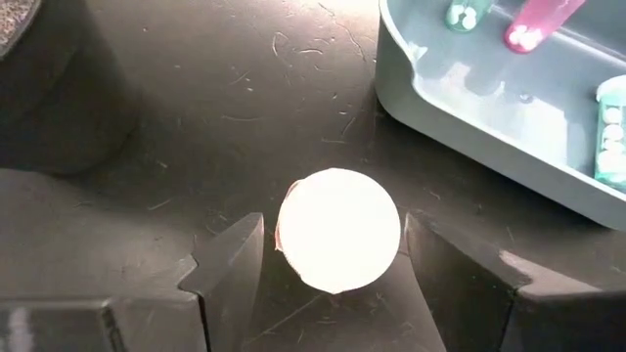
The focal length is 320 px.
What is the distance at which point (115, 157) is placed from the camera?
0.199 metres

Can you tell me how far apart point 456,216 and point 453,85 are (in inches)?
3.32

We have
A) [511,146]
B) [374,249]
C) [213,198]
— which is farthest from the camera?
[213,198]

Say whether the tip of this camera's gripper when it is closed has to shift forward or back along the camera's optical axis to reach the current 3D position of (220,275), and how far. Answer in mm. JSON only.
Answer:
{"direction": "back", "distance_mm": 43}

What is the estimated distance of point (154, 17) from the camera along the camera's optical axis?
0.766 feet

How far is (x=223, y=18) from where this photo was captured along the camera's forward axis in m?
0.231

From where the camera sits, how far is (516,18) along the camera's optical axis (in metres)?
0.199

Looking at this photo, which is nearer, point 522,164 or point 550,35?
point 522,164

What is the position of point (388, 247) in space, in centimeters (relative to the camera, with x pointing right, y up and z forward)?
(2.8, -2.6, 11.6)

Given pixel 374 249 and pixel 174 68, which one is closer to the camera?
pixel 374 249

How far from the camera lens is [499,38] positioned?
21.3 cm

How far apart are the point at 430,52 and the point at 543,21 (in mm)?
62

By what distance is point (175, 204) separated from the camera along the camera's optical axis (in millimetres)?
192

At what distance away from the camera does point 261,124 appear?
0.205m

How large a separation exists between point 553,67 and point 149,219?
27.3cm

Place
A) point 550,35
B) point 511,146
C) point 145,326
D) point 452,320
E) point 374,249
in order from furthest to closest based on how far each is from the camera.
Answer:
1. point 550,35
2. point 511,146
3. point 374,249
4. point 452,320
5. point 145,326

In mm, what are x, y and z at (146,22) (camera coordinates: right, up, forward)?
(-120, 111, 232)

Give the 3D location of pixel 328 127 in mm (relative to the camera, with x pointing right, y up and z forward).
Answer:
(11, 30, 203)

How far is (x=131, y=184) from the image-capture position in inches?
7.73

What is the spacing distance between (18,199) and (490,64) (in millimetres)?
312

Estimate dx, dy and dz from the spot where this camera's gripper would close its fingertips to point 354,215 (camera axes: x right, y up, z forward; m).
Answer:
(0.006, 0.003, 0.010)

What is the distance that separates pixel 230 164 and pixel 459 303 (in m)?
0.153

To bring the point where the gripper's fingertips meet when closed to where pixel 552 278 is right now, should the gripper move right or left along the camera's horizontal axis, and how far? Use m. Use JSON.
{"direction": "right", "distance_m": 0.037}

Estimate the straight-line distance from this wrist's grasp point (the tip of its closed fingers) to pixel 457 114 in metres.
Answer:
0.082

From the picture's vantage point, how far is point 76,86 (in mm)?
127

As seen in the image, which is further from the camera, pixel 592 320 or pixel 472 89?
pixel 472 89

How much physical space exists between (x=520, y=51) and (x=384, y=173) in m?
0.124
